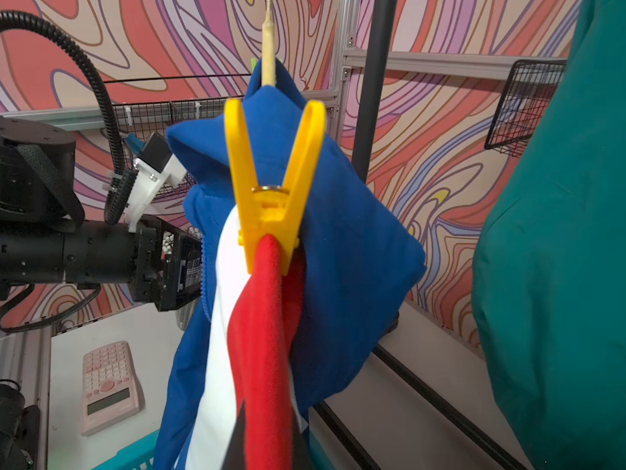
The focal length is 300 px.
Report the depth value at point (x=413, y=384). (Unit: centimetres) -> Somewhere near 53.9 cm.
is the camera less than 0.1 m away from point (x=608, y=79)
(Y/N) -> N.
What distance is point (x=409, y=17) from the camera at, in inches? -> Maybe 24.7 in.
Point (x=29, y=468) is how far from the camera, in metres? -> 0.337 m or so.
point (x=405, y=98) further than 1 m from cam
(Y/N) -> N.
